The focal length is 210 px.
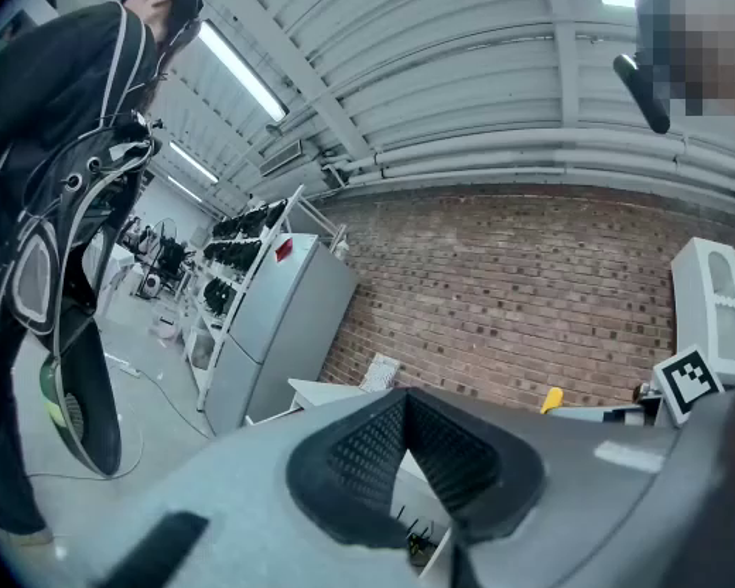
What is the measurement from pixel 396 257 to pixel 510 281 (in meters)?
0.877

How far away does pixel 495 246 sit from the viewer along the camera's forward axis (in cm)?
122.8

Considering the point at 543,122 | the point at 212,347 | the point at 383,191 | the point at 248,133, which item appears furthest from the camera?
the point at 248,133

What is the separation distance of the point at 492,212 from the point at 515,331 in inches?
35.01

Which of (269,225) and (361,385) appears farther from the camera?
(269,225)

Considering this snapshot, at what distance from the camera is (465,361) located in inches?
42.90

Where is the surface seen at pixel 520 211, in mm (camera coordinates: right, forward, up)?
(1066, 1202, 585)

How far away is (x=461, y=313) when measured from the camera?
1209 millimetres

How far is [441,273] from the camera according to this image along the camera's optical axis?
1.387 metres

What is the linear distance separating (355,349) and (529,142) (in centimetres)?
187.2

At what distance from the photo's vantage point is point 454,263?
1.360m

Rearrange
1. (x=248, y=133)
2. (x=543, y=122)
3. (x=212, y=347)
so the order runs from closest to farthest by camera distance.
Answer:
(x=543, y=122)
(x=212, y=347)
(x=248, y=133)

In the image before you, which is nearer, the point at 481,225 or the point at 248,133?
the point at 481,225

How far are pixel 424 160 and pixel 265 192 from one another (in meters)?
2.985

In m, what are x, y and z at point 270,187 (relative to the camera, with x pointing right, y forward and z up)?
(-1.599, 3.131, 1.690)

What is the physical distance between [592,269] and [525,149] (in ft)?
3.111

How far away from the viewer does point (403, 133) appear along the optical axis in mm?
1728

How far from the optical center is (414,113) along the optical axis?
4.869 feet

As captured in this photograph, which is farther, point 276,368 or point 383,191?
point 383,191

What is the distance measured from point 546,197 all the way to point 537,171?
0.643ft

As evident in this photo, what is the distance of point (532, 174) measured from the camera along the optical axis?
118.1 cm

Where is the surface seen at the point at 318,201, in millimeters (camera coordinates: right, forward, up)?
(-718, 2894, 1311)

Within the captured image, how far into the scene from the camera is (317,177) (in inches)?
94.84
